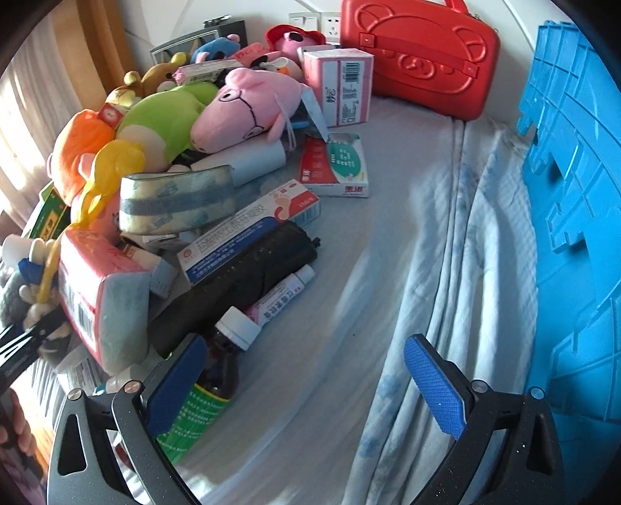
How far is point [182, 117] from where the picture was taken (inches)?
That's 7.7 inches.
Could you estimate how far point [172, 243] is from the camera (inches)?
About 7.2 inches.
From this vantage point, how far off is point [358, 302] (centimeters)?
17.7 centimeters, roughly.
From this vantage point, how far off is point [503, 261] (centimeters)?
It's 17.9 centimeters away.
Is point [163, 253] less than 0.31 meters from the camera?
Yep
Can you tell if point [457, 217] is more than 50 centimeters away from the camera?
Nope
